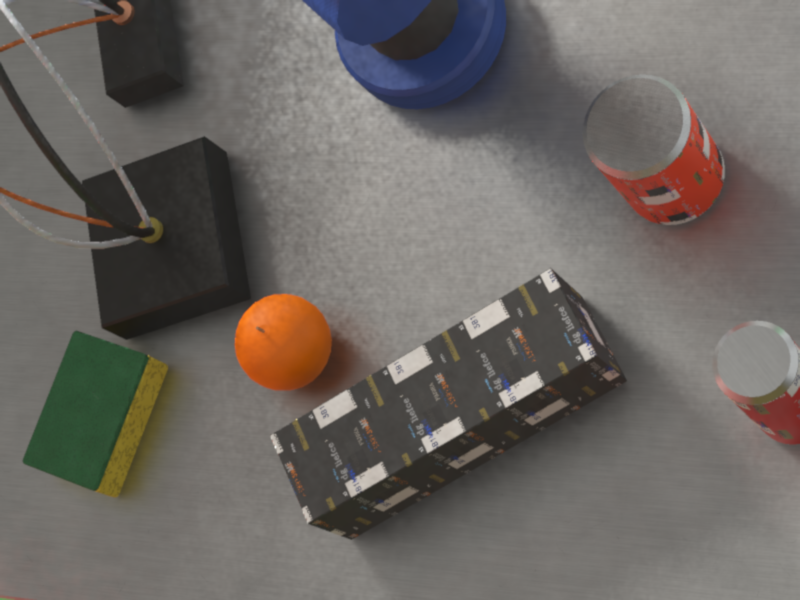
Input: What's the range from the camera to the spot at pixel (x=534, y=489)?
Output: I'd say 1.31 meters.
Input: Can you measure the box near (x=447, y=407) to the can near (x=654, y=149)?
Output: 0.22 meters or so.
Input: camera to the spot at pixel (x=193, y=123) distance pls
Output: Depth: 1.50 meters.
